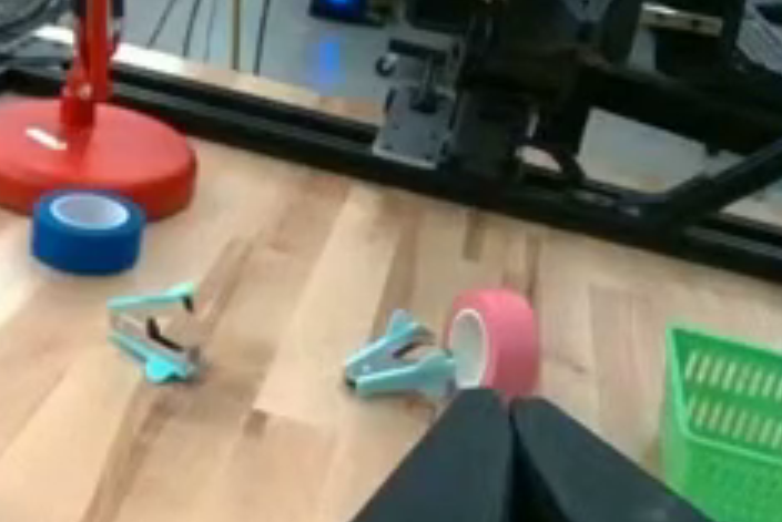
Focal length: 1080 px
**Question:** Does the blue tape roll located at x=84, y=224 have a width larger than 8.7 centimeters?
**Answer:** no

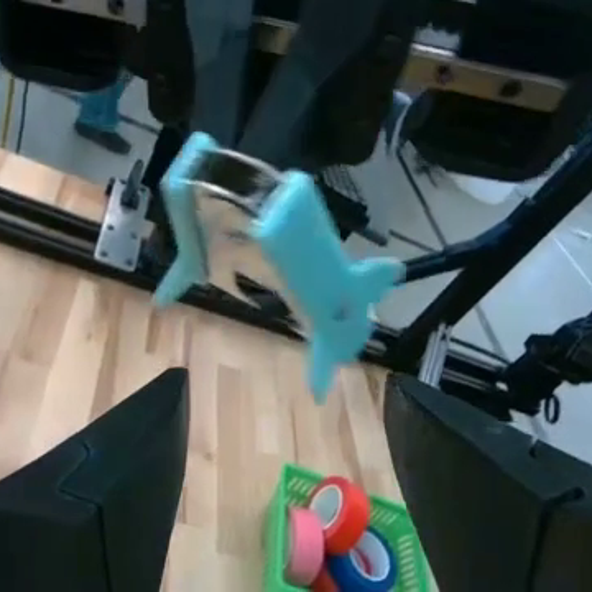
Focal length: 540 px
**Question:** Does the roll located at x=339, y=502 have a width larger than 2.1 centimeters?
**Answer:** yes

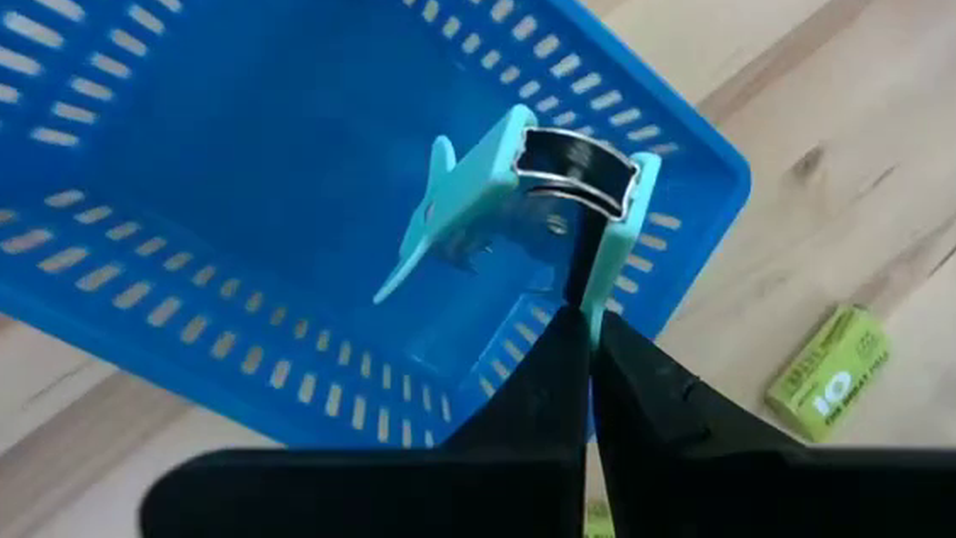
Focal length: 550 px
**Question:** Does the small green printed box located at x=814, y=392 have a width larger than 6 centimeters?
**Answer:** no

